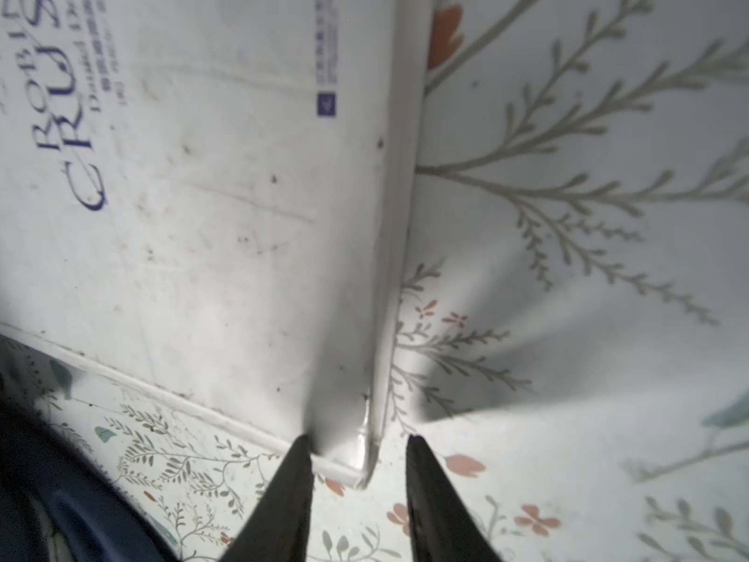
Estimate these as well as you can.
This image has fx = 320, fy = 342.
Seen from the hand camera, aiming at the white notebook at (172, 153) calls for a shift up.
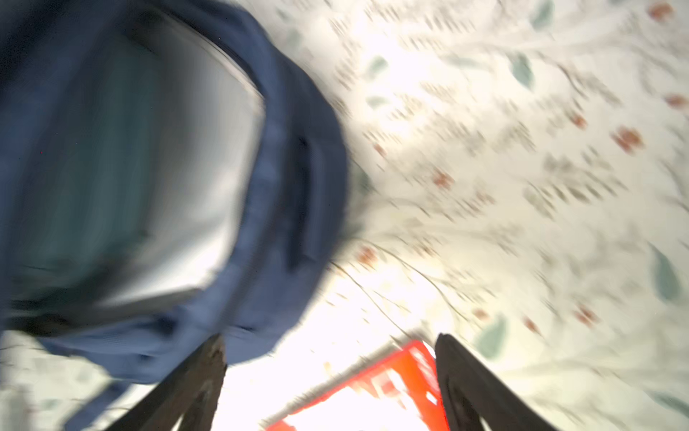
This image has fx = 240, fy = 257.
Seen from the hand camera, aiming at the red packet at (388, 398) calls for a shift down.
